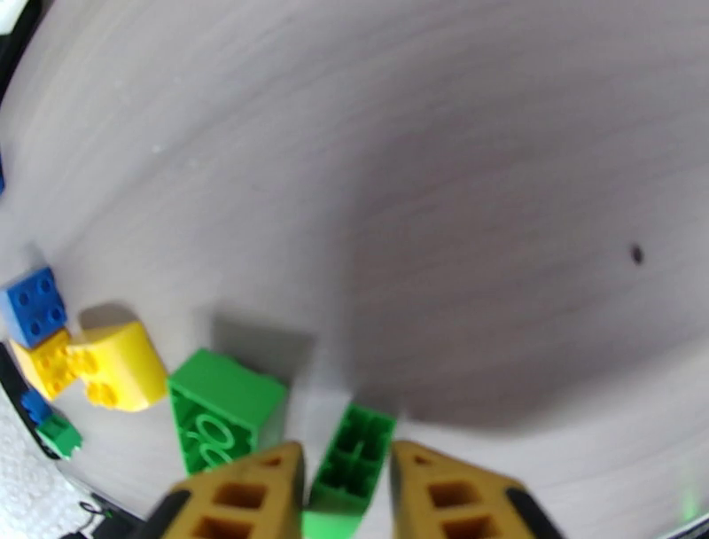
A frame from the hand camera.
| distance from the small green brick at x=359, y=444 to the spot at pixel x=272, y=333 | 3.9 cm |
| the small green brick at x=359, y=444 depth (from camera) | 8.8 cm |
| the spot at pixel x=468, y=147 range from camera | 6.8 cm |
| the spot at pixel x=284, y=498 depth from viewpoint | 6.2 cm |
